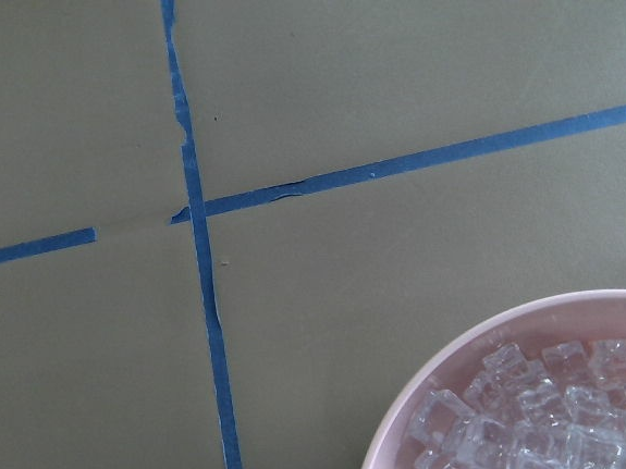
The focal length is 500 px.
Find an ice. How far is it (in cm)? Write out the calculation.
Position in the image: (442, 408)
Opposite edges: (419, 439), (457, 396)
Apparent size = sqrt((457 - 419)**2 + (439 - 396)**2) = 57 px
Physical size ~ 2.9 cm
Distance = focal length * physical size / apparent size = 500 * 2.9 / 57 = 25.4 cm
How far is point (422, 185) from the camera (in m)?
0.306
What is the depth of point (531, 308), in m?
0.194
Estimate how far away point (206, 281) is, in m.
0.320
